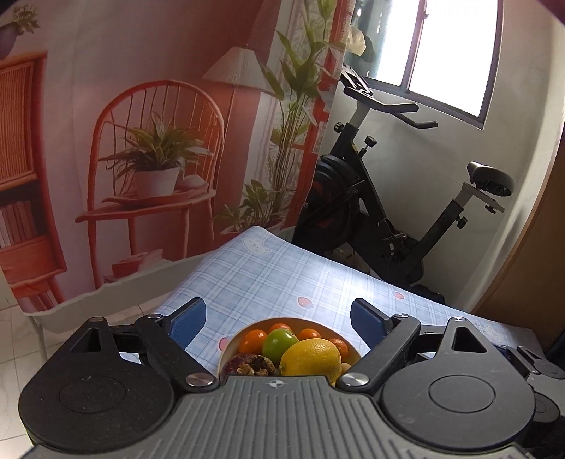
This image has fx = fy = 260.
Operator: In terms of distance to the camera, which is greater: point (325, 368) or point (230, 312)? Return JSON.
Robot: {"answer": "point (230, 312)"}
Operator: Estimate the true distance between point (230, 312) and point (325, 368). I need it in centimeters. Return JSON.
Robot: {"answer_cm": 16.5}
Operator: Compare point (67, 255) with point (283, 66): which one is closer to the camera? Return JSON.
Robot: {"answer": "point (67, 255)"}
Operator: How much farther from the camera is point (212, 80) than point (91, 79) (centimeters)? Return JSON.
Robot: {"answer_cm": 17.2}
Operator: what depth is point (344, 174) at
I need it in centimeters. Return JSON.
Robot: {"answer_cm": 99.6}
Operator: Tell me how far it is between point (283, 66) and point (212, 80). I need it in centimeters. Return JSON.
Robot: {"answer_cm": 23.7}
